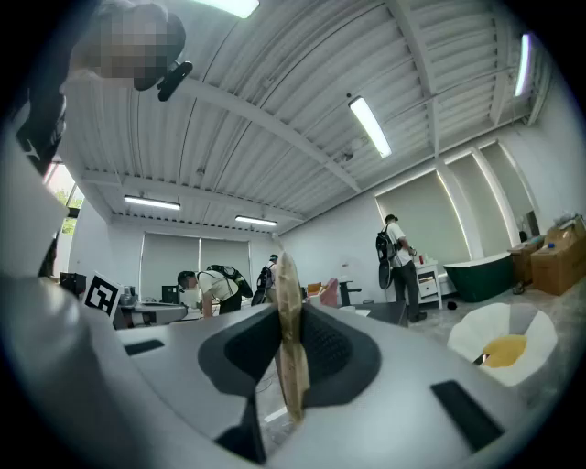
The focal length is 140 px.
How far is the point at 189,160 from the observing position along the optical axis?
1702mm

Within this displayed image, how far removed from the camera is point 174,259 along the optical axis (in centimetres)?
317.8

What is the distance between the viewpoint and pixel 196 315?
275.7 cm

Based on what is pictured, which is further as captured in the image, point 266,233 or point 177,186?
point 266,233

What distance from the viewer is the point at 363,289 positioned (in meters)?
2.884

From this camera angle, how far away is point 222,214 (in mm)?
3468

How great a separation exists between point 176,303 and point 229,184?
2802 millimetres

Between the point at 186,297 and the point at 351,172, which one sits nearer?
the point at 351,172

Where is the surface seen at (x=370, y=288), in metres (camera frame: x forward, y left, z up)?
(2.766, -1.697, -1.232)

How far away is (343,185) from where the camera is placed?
3.051 metres

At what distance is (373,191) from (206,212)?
13.870 feet

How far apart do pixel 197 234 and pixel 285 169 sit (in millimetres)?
3246

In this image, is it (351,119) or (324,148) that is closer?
(351,119)

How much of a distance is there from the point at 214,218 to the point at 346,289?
3.876 metres

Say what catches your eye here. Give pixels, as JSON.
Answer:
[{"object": "flat tan toothbrush pack", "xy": [289, 340]}]

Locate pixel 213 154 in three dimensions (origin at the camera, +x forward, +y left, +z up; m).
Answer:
(1.728, 1.216, 1.186)

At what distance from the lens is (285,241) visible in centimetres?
498.2

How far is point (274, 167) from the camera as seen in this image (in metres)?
2.242
